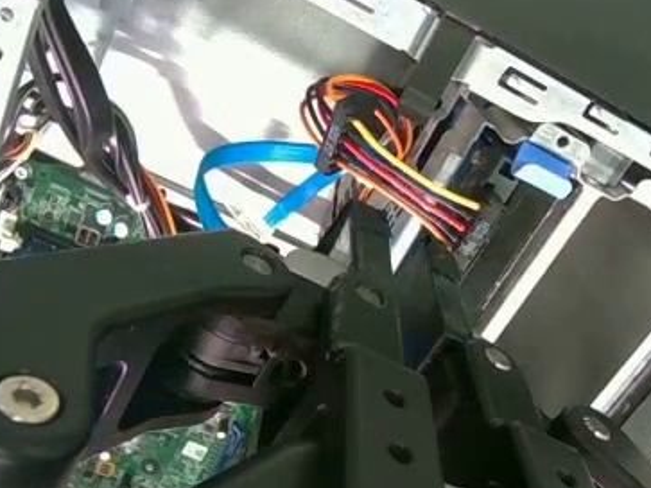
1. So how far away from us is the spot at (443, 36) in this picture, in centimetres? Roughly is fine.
18 cm
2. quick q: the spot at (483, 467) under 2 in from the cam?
no
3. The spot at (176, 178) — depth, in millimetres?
368 mm
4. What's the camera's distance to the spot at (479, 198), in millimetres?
205 mm
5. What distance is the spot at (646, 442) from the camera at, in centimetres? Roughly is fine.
22 cm
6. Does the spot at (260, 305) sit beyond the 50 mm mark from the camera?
yes
